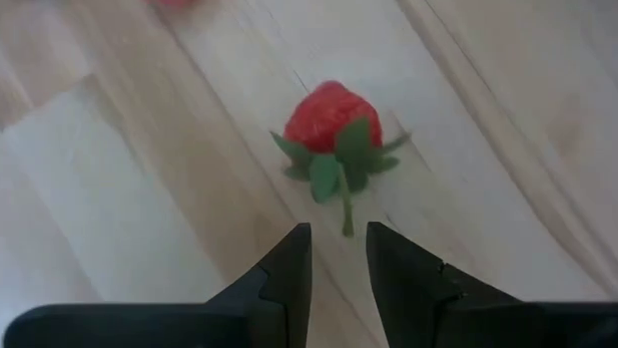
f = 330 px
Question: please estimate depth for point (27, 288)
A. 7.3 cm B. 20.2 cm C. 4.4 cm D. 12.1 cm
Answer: D

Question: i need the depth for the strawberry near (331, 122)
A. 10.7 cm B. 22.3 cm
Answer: A

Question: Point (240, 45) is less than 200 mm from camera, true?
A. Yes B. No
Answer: A

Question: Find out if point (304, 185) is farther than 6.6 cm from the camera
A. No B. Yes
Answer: B

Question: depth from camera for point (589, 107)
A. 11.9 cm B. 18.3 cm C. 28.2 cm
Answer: A

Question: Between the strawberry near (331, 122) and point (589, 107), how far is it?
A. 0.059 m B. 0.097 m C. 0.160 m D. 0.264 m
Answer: B

